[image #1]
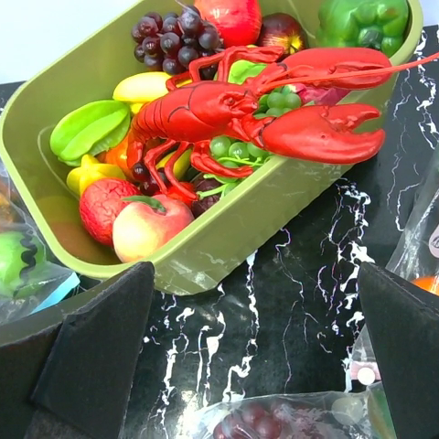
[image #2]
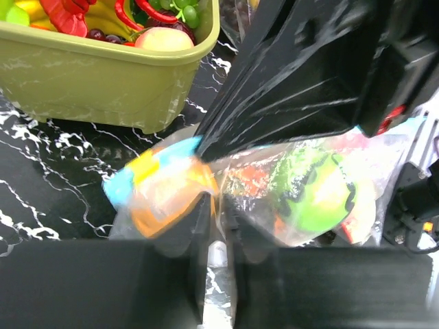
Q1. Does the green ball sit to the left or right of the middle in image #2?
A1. right

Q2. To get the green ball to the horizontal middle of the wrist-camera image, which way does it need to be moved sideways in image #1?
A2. right

